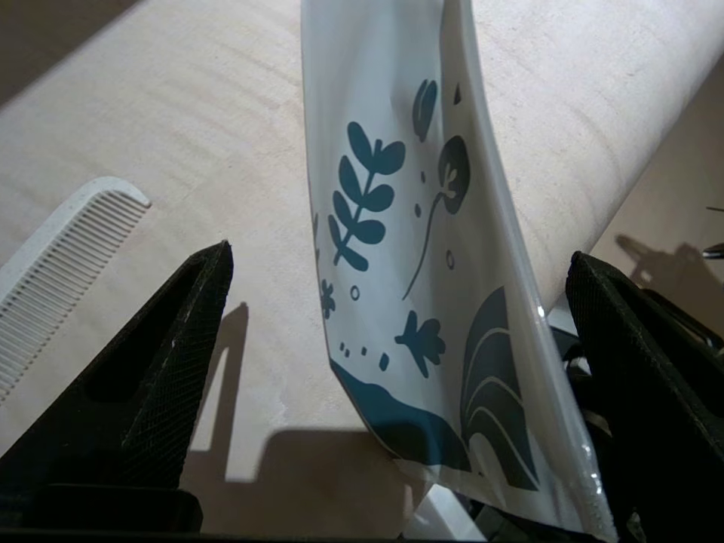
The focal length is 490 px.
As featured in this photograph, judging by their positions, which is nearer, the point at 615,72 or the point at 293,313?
the point at 293,313

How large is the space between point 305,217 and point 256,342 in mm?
47

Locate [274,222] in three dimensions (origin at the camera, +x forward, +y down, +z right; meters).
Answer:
(0.173, -0.017, -0.031)

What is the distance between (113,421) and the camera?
0.239ft

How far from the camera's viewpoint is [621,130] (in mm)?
201

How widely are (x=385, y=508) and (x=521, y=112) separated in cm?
15.5

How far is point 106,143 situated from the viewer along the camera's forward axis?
7.01 inches

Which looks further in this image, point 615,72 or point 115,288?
point 615,72

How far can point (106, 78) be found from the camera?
187mm

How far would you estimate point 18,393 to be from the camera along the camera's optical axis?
149 millimetres

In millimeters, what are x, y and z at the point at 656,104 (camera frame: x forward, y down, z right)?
(208, -71, 125)

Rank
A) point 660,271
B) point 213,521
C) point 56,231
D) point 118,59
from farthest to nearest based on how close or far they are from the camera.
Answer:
1. point 660,271
2. point 118,59
3. point 56,231
4. point 213,521

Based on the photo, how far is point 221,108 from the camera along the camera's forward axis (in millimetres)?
186

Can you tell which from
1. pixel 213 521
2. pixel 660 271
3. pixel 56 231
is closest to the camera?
pixel 213 521

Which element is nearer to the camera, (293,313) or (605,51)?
(293,313)

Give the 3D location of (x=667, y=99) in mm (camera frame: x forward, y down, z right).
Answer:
(210, -73, 131)

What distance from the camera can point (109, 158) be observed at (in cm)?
17.6

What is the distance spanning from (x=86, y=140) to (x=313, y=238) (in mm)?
91

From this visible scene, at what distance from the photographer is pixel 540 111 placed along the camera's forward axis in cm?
19.8

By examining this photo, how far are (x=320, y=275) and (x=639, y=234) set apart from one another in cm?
106.5

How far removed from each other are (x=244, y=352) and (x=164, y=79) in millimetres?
111

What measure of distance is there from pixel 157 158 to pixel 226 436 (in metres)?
0.101

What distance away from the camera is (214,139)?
182 mm
